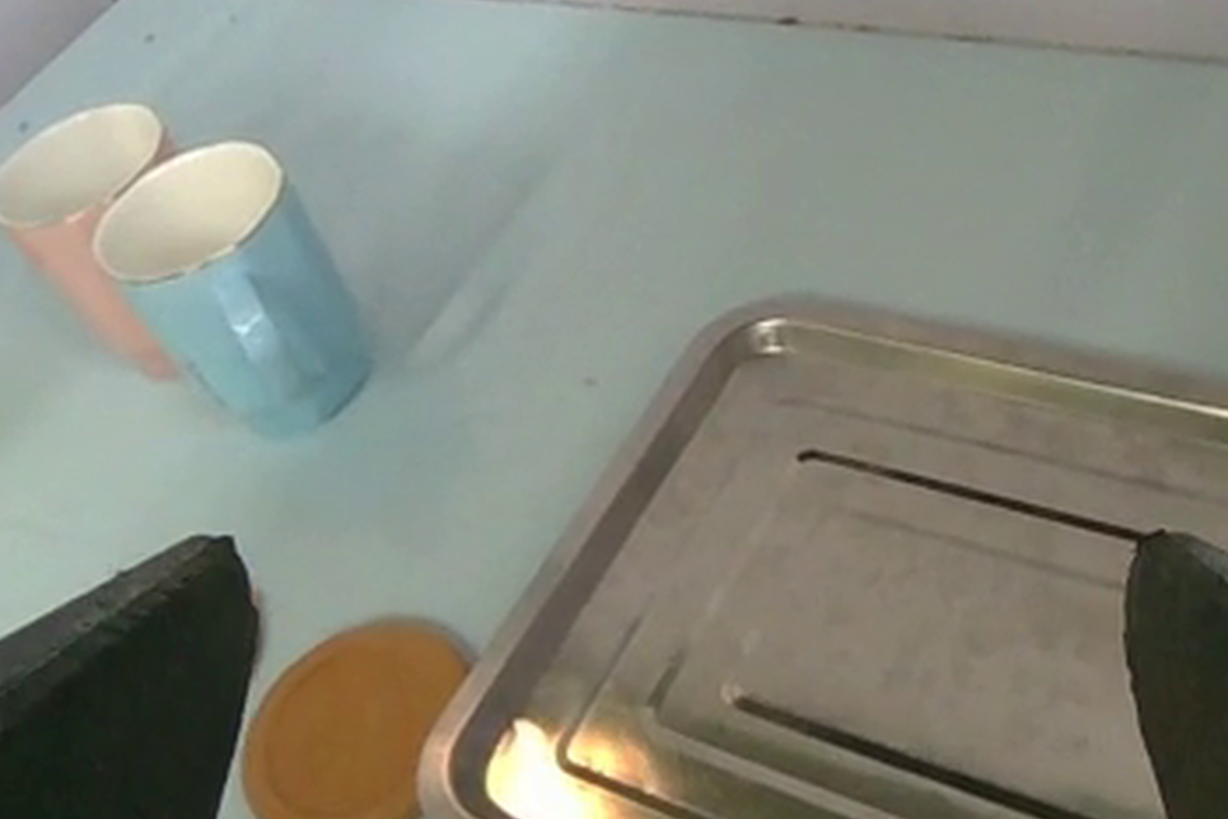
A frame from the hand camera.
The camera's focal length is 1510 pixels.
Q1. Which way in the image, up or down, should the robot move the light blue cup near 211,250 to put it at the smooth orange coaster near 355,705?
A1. Down.

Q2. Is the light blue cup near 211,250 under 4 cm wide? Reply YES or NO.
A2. NO.

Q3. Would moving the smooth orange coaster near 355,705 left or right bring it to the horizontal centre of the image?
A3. Right.

